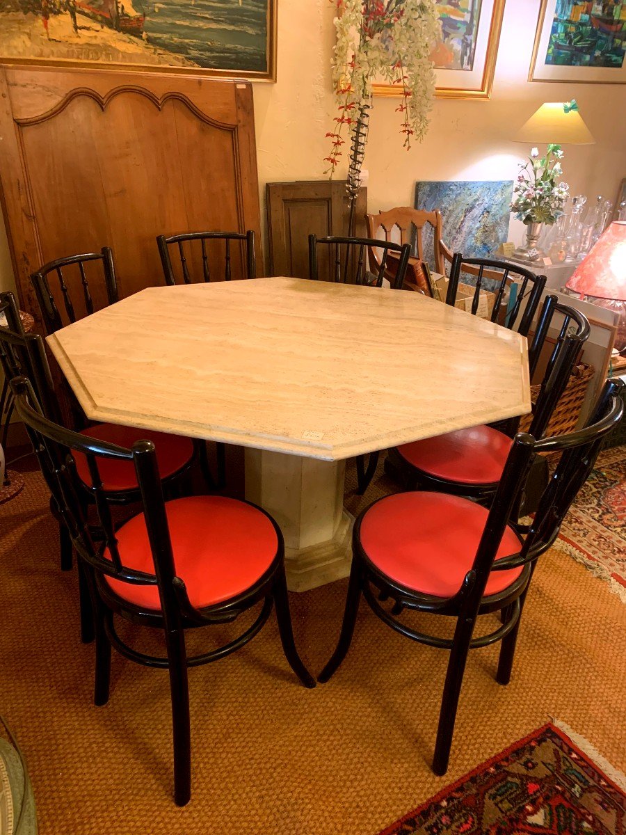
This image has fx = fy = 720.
I'd like the distance from the camera to the octagonal marble table at [295, 385]. I need it in feet. Tell me briefly.
5.6 ft, roughly.
What's the depth to the table lamp at [550, 133] (feet)? Tell me briefly.
10.3 ft, roughly.
does the white flower bouquet at [540, 188] exceed 20 ft in distance from the camera
(yes/no)
No
what is distance of the point at [306, 717] to the camera
I need it in feet. Tell me briefly.
It's 5.9 ft away.
The wicker basket closer than the point at [254, 545]? (yes/no)
No
what depth is the point at [315, 593] at
I need it in feet. Tell me briefly.
7.0 ft from the camera.
